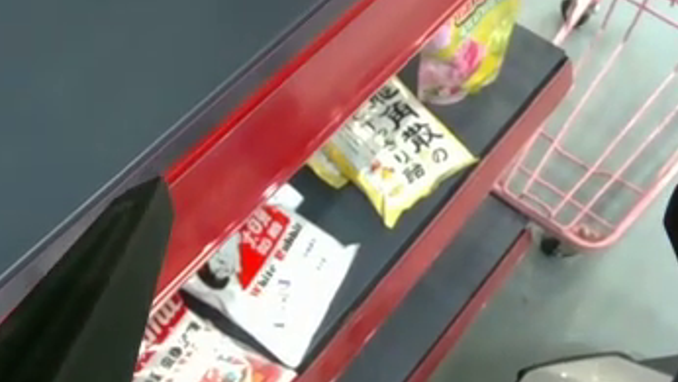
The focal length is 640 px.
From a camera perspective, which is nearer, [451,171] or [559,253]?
[451,171]

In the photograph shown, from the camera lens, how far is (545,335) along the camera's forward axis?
114.4 centimetres

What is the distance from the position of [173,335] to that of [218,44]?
386 mm

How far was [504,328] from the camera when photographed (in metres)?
1.146

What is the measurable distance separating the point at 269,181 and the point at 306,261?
0.380 m

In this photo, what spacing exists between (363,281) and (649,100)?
964 millimetres

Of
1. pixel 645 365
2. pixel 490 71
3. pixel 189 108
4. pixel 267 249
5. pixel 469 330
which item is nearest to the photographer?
pixel 189 108

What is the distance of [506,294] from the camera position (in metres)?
1.173

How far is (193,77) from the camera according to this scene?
24.9 centimetres

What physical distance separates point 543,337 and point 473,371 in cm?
15.1

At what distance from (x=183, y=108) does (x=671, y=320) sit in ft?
3.907

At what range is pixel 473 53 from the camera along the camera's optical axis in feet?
2.334

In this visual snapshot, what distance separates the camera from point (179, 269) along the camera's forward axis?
248 millimetres

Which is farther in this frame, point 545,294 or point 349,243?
point 545,294

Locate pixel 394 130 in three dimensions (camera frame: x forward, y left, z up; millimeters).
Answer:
(713, -62, 66)

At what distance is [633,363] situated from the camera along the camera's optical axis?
0.905m

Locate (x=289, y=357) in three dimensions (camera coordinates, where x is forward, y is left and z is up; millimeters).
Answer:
(610, 48, -161)

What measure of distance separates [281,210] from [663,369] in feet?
2.086

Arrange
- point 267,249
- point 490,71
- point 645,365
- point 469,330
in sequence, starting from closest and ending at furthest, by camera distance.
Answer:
point 267,249 < point 490,71 < point 645,365 < point 469,330

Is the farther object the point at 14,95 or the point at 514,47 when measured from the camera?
the point at 514,47

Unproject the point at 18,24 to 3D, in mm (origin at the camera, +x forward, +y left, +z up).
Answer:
(266, 128, 66)

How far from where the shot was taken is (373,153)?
27.35 inches

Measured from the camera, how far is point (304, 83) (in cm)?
26.1
